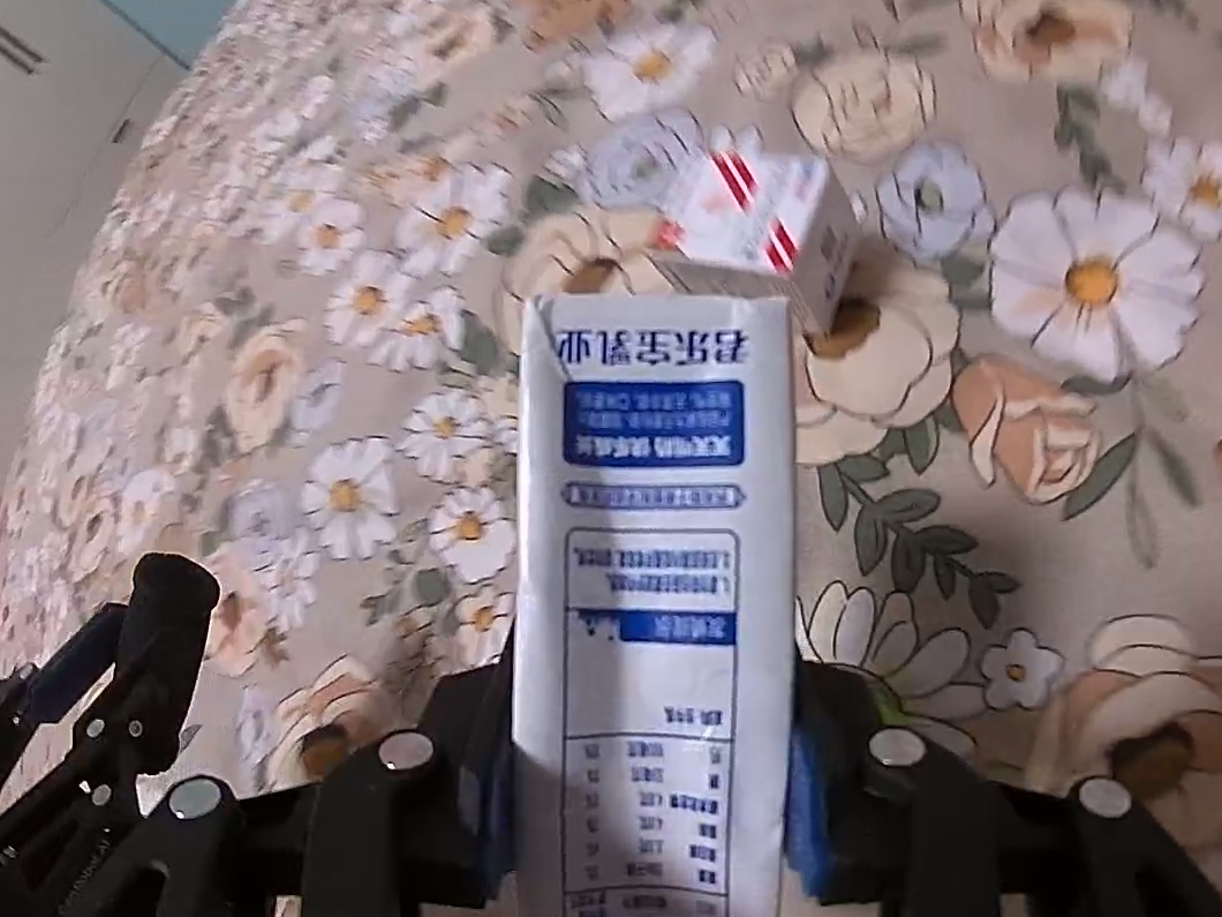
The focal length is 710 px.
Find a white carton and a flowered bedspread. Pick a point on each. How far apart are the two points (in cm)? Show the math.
White carton: at (657, 412), depth ≈ 9.5 cm
Flowered bedspread: at (1189, 391), depth ≈ 17.5 cm
Offset across the image ≈ 17.0 cm
Depth offset = 17.5 - 9.5 = 8.0 cm
Straight-line distance = sqrt(offset across the image^2 + depth offset^2) = sqrt(17.0^2 + 8.0^2) = 18.8 cm
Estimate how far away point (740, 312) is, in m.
0.098
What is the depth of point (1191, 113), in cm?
20.1
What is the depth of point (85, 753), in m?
0.137
